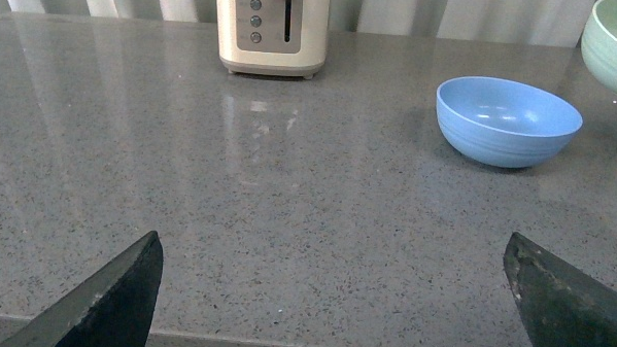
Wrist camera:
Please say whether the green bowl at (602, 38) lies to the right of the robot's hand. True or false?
True.
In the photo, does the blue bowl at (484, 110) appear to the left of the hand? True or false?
False.
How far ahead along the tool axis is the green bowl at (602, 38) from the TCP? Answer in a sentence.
Ignoring sideways offset, the green bowl at (602, 38) is ahead of the fingertips along the approach axis by 286 millimetres.
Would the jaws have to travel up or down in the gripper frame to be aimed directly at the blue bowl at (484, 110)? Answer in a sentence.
To aim directly at the blue bowl at (484, 110), the end effector must shift, in its own frame, down.
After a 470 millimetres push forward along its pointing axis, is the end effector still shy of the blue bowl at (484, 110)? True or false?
False.
